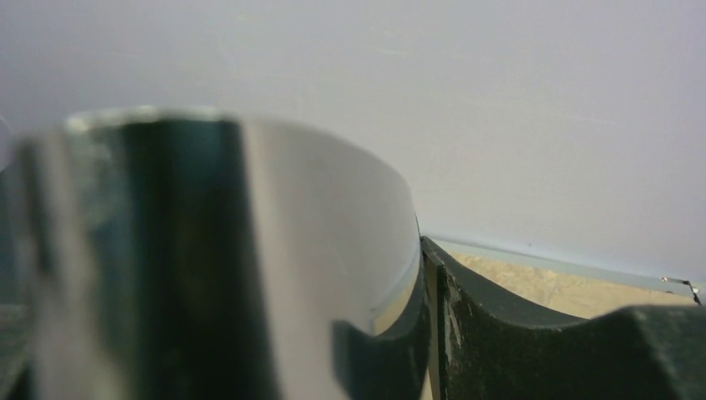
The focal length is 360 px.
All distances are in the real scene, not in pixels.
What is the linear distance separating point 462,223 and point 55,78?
65.2cm

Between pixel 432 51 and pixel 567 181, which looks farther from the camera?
pixel 567 181

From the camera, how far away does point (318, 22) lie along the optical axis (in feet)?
1.307

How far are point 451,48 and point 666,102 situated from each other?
23.7 centimetres

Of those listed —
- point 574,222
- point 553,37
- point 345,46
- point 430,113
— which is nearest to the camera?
point 553,37

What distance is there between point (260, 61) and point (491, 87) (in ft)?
0.915

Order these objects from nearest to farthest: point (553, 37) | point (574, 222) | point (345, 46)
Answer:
point (553, 37) < point (345, 46) < point (574, 222)

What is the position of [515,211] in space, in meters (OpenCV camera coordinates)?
(0.230, 0.007, 0.532)

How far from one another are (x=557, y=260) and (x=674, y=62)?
31.8 cm

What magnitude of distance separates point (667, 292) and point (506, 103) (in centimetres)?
40.2

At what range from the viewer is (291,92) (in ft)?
1.535

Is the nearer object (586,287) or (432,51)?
(432,51)

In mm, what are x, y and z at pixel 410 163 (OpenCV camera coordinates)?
(72, -60, 510)

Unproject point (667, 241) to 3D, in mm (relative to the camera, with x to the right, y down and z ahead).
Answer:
(442, 50, 514)

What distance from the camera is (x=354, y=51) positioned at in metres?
0.414

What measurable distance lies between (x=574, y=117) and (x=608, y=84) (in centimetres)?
4.6

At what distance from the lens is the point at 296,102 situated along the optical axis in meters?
0.477

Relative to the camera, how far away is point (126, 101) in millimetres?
533

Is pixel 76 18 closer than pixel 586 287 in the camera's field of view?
Yes

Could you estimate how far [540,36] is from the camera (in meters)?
0.363

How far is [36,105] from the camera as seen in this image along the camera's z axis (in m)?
0.577

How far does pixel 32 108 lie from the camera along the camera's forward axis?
23.03 inches

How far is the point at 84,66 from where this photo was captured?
502mm
